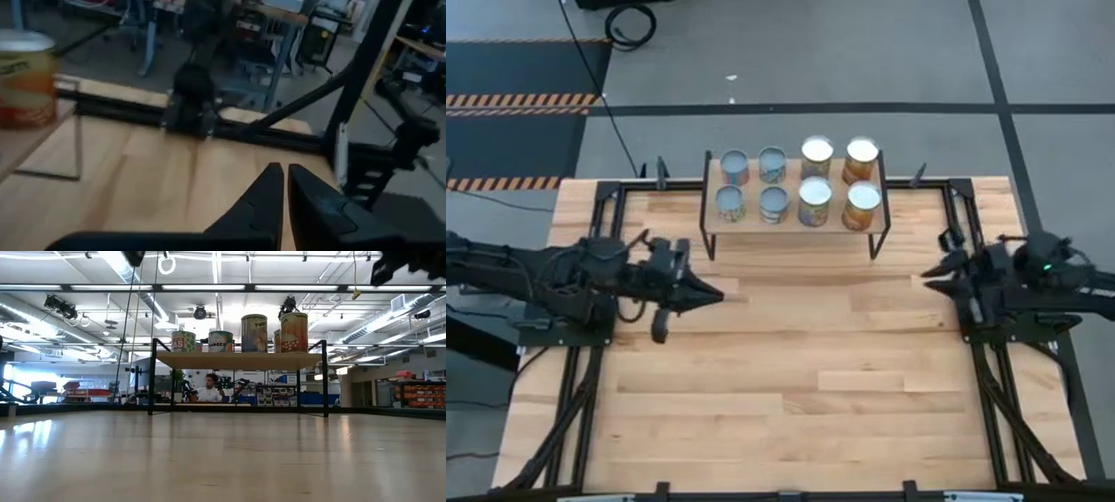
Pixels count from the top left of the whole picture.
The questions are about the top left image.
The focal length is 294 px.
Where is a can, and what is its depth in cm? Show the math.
Pixel: (13, 77)
Endpoints: (15, 30), (18, 129)
Apparent size = √((18 − 15)² + (129 − 30)²) = 99 px
True size ≈ 11.5 cm
Depth = focal length × true size / apparent size = 294 × 11.5 / 99 = 34.2 cm
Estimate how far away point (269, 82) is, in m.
2.836
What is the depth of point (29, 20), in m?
3.343
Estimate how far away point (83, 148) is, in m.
0.564
